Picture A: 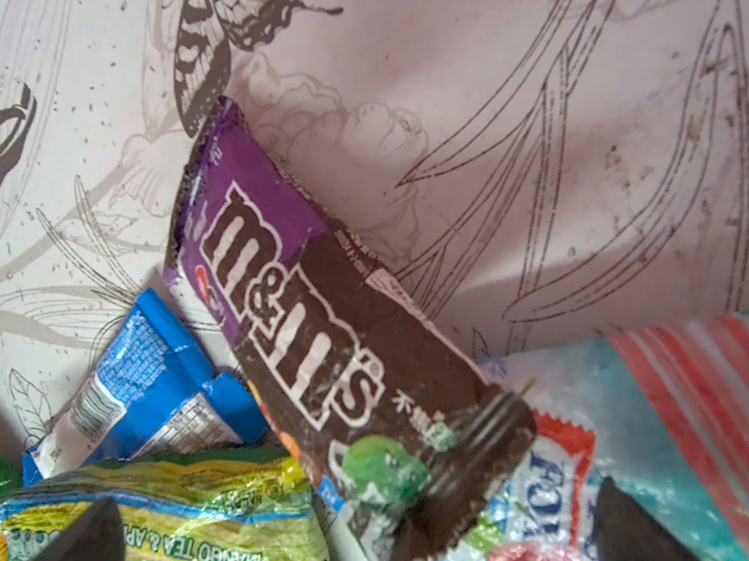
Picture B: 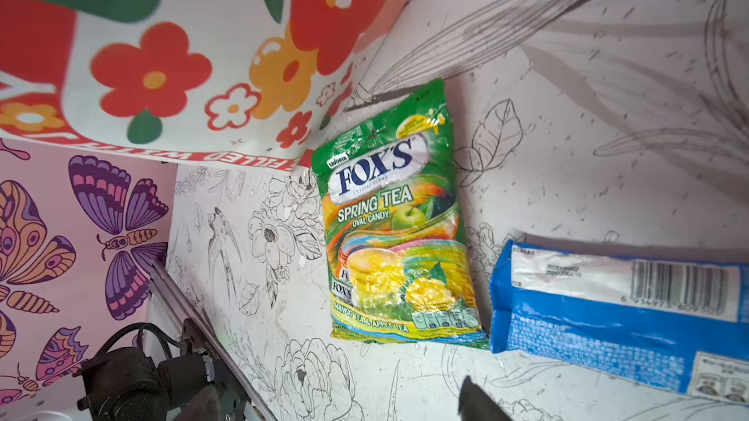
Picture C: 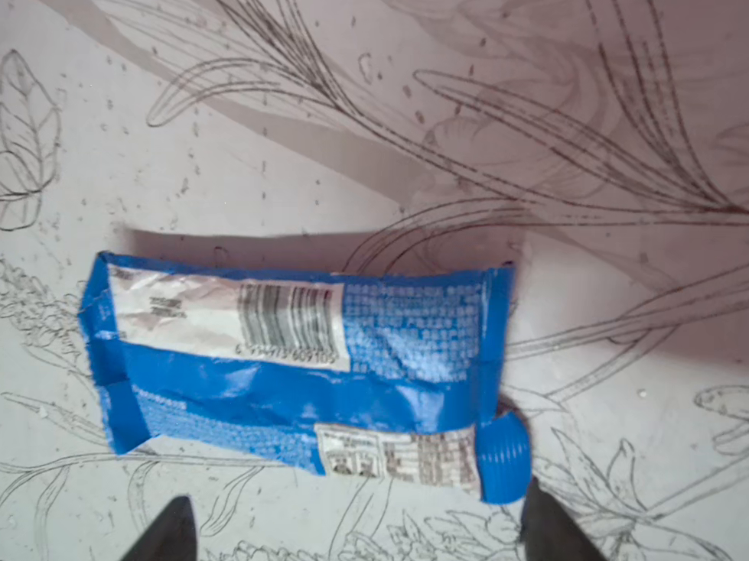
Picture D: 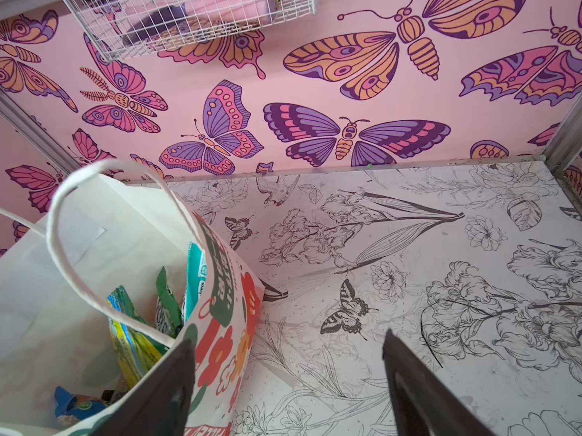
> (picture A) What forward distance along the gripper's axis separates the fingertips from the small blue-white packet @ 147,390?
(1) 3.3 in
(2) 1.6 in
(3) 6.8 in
1
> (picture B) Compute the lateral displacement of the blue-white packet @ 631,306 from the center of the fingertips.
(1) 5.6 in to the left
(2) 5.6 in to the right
2
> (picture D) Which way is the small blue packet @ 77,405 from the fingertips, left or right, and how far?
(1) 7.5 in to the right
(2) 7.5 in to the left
2
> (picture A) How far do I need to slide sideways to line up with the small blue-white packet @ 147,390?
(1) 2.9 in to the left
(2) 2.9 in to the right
1
